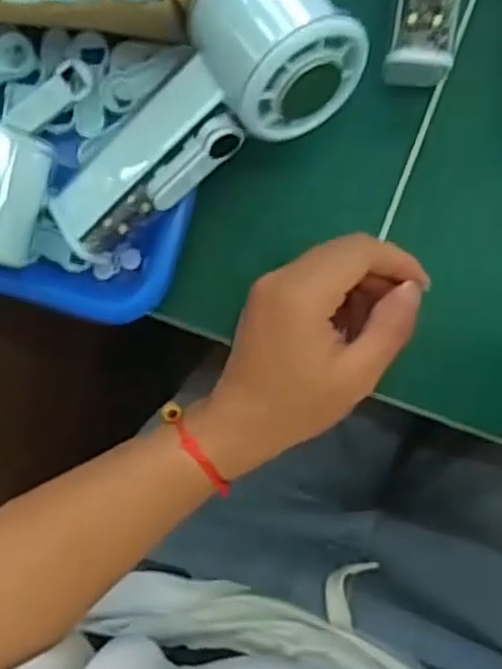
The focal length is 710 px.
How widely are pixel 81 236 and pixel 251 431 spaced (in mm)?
120

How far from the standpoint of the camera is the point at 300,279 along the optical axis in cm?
30.9

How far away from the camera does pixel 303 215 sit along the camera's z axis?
48.3 centimetres

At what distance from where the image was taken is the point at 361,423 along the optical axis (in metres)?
0.486

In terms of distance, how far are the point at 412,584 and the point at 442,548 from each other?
29 mm

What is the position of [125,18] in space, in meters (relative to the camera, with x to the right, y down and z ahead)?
(-0.053, -0.131, 0.304)

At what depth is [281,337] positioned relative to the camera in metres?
0.308

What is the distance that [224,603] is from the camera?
427 mm

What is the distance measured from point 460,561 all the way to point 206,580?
0.515ft

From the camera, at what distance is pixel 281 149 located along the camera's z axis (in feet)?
1.495

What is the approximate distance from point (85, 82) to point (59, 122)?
0.024m

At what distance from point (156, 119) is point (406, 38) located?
0.389 ft

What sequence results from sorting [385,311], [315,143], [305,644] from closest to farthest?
[385,311] → [305,644] → [315,143]

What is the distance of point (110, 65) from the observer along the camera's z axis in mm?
361

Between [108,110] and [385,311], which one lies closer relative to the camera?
[385,311]

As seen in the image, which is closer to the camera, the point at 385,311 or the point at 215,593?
the point at 385,311

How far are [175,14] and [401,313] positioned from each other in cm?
15.8

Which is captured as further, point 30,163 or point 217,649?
point 217,649

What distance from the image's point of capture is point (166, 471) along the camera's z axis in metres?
0.318

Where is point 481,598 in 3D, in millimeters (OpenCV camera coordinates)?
(139, 161, 430)

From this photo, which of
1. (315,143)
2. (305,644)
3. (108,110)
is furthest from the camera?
(315,143)

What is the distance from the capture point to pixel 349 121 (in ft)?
1.419

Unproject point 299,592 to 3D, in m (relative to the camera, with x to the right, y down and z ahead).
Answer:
(0.028, 0.154, 0.415)
